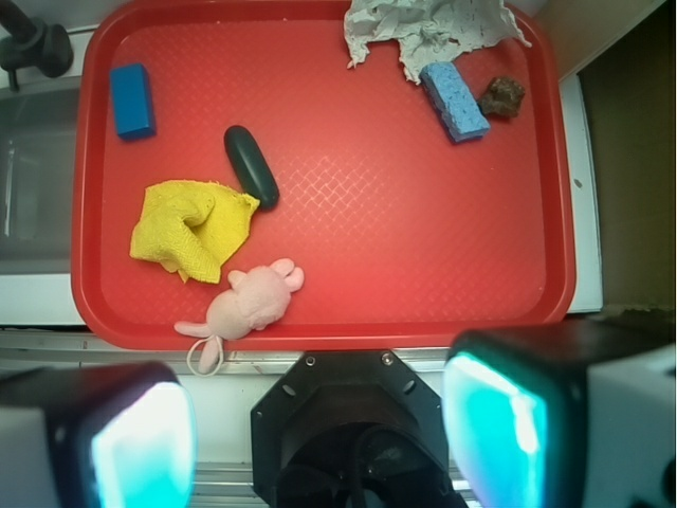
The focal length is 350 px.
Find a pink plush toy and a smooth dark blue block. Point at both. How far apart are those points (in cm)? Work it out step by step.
Pink plush toy: pixel (254, 300), depth ≈ 26.2 cm
Smooth dark blue block: pixel (132, 101), depth ≈ 28.7 cm
Difference in the image plane ≈ 19.9 cm
Depth difference = 28.7 - 26.2 = 2.5 cm
Straight-line distance = √(difference in the image plane² + depth difference²) = √(19.9² + 2.5²) = 20.1 cm
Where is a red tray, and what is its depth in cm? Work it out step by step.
Location: (444, 275)
Edge pixels: (75, 175), (568, 175)
Span in the image = 568 - 75 = 493 px
Actual span ≈ 41.5 cm
Depth = focal length × actual span / span in the image = 350 × 41.5 / 493 = 29.5 cm
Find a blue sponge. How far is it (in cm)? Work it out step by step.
Location: (455, 101)
Edge pixels: (430, 63), (474, 139)
Span in the image = √((474 - 430)² + (139 - 63)²) = 88 px
Actual span ≈ 7.5 cm
Depth = focal length × actual span / span in the image = 350 × 7.5 / 88 = 29.8 cm
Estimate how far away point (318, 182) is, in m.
0.294
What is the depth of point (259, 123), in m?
0.297
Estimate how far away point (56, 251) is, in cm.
29.6
